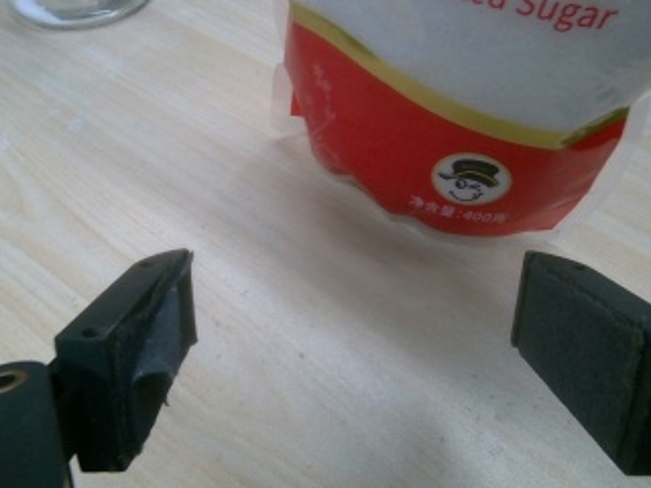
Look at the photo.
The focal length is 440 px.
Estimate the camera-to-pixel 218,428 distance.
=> 129 millimetres.
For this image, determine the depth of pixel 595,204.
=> 183 millimetres.
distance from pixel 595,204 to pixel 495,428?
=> 105 millimetres.
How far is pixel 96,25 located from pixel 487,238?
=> 233 millimetres.
